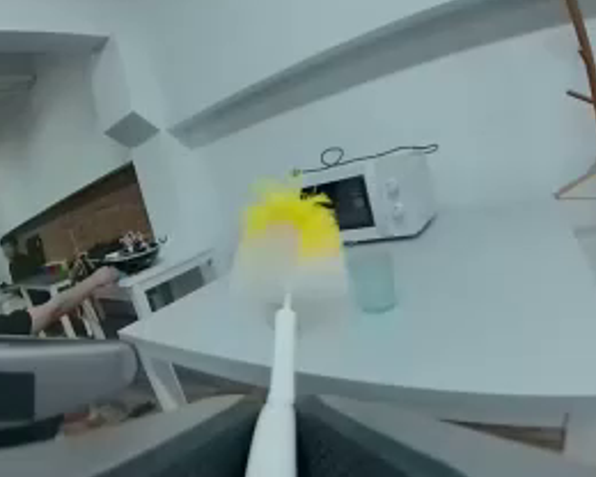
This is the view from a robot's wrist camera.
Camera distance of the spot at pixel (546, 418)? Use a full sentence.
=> From where the picture was taken, the spot at pixel (546, 418) is about 0.300m away.
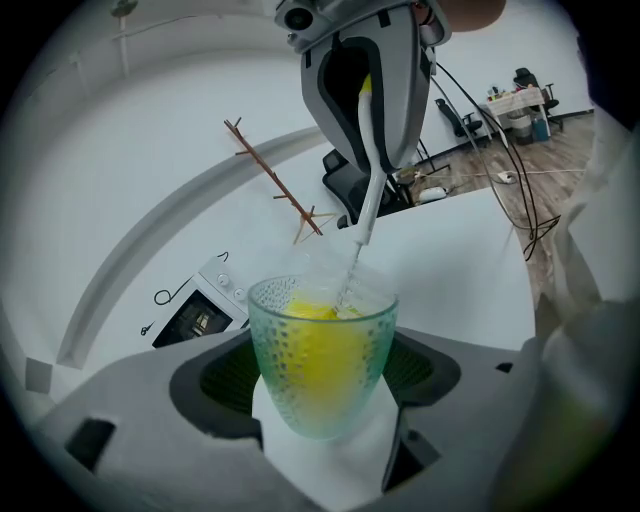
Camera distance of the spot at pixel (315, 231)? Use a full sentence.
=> From where the picture was taken, the spot at pixel (315, 231) is about 1.024m away.
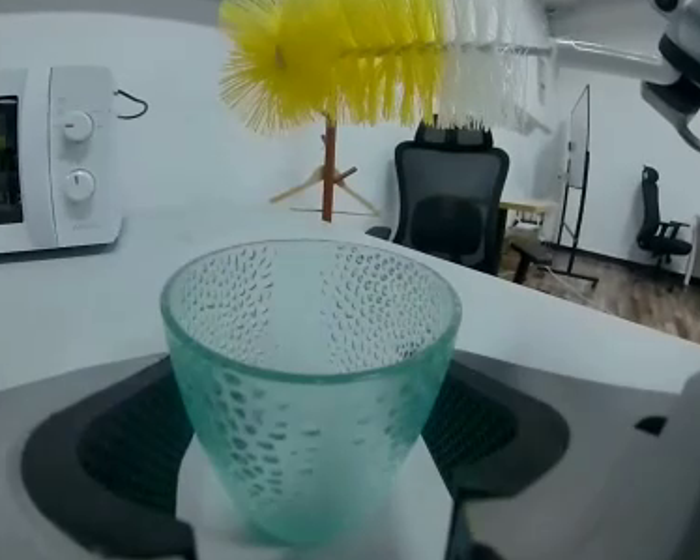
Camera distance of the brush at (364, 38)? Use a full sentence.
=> From where the picture was taken, the brush at (364, 38) is about 0.067m away.
